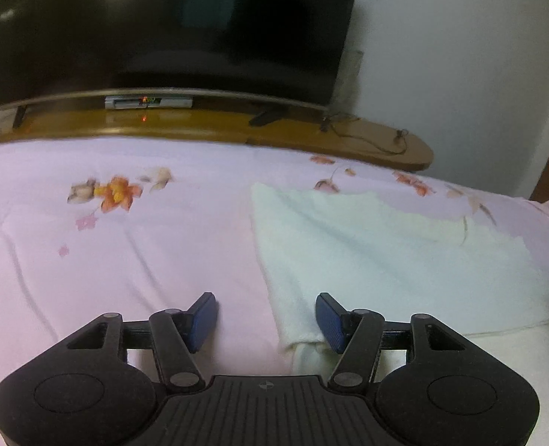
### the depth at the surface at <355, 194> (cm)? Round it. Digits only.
30

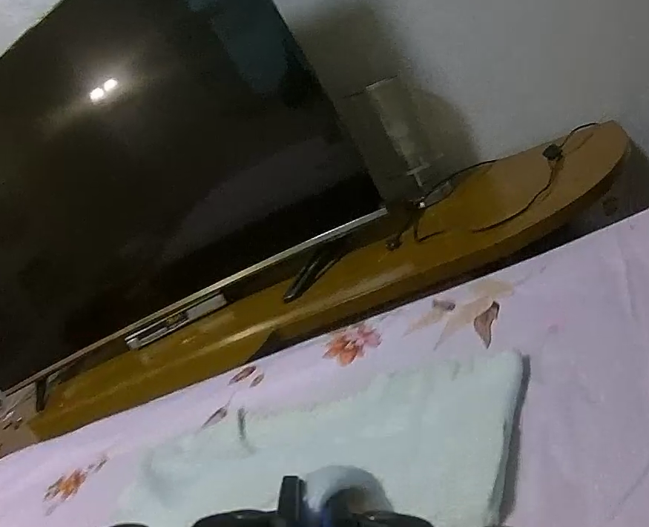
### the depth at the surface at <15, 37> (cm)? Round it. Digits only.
122

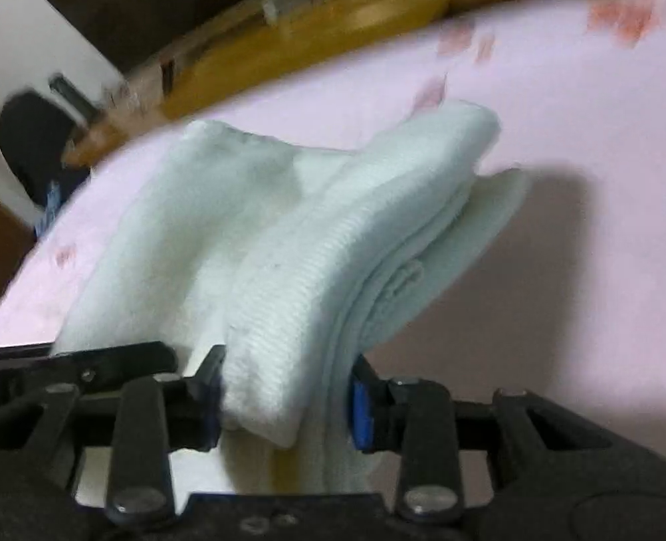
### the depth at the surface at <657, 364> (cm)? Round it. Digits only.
16

